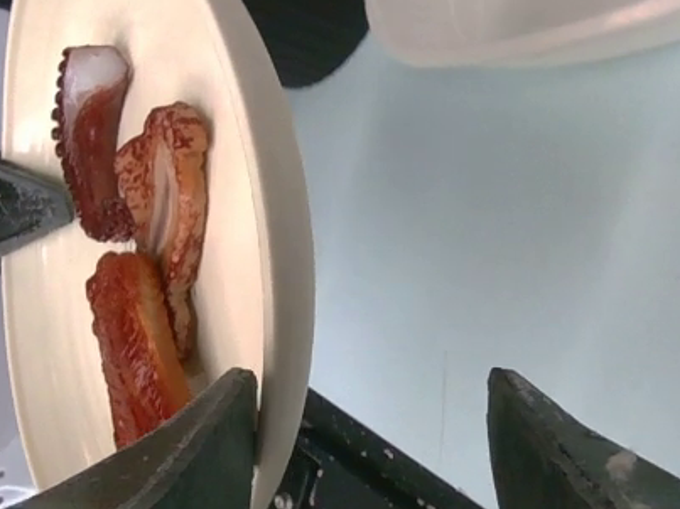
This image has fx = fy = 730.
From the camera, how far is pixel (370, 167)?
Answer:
20.8 in
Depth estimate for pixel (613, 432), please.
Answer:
13.9 in
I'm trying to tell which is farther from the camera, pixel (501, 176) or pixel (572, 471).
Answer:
Pixel (501, 176)
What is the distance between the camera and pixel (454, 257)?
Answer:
17.8 in
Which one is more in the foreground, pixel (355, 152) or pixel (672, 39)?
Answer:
Pixel (672, 39)
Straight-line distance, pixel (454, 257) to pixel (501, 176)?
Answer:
2.3 in
